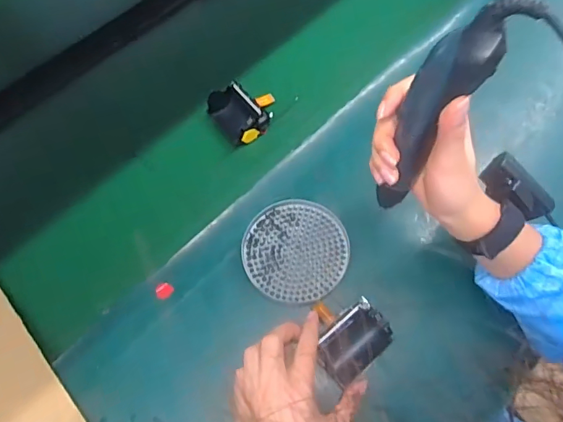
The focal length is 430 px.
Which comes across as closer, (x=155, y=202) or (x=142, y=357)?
(x=142, y=357)

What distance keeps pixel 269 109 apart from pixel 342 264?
9.08 inches

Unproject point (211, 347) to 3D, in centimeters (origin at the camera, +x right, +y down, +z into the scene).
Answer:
(-7.4, 14.6, 46.2)

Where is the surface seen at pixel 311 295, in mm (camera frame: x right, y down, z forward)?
(32, 89, 450)

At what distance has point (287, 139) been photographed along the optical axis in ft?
1.785

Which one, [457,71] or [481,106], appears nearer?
[457,71]

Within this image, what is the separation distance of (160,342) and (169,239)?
0.115 meters

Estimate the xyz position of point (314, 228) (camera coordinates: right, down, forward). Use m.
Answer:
(0.038, 0.020, 0.480)

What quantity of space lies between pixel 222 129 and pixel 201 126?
0.088 feet

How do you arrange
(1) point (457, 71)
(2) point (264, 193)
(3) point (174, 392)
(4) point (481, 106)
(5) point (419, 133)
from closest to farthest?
(1) point (457, 71) → (5) point (419, 133) → (3) point (174, 392) → (2) point (264, 193) → (4) point (481, 106)

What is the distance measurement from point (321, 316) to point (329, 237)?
0.089m

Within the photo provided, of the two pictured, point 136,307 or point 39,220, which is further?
point 39,220

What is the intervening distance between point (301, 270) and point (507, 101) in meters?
0.382

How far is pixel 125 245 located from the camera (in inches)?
19.93

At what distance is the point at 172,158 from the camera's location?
533 mm

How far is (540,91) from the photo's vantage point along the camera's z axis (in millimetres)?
568

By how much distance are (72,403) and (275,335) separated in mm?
209

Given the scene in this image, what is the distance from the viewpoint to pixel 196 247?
48.1 centimetres

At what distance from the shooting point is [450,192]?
336mm

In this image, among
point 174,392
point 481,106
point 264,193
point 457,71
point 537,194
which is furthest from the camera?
point 481,106

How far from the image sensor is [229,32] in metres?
0.735

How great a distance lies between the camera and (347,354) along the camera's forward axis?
1.350 ft

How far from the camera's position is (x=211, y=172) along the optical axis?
52.4cm
